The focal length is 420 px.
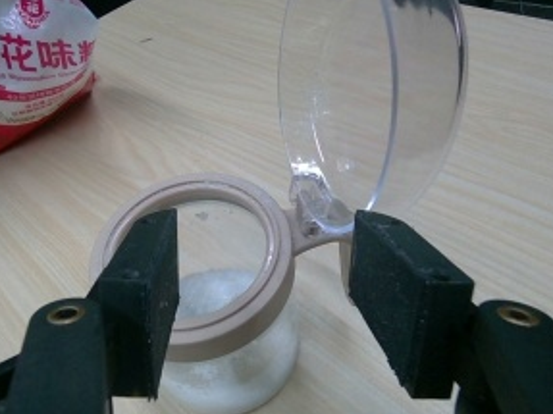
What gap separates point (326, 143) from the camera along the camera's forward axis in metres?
0.157

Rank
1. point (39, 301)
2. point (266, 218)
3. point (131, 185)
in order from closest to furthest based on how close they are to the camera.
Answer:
point (266, 218) → point (39, 301) → point (131, 185)

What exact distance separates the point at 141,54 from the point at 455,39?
1.372 ft

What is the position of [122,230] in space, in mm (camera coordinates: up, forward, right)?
(-10, 167, -64)

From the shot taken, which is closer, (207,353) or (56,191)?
(207,353)

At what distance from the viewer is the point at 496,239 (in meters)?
0.263

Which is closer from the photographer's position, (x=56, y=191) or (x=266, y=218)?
(x=266, y=218)

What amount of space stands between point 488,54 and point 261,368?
0.348 meters

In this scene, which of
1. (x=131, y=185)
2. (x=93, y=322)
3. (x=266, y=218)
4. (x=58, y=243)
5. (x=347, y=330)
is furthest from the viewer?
(x=131, y=185)

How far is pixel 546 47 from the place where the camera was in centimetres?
39.2

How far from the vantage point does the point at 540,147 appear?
31.1cm

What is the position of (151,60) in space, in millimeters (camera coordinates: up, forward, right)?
(156, 437, -134)

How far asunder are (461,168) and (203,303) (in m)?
0.221

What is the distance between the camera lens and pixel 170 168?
323 millimetres

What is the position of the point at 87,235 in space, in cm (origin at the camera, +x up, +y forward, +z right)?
(-2.0, 28.4, -13.4)

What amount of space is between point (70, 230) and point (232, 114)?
0.164 m

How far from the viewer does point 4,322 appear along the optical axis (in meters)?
0.242

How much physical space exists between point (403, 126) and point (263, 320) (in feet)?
0.272

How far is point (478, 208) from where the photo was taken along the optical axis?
27.8 cm

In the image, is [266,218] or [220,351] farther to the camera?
[266,218]

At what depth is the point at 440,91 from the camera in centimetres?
9.6

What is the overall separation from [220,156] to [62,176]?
0.433ft

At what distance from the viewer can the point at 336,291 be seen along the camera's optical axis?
245mm
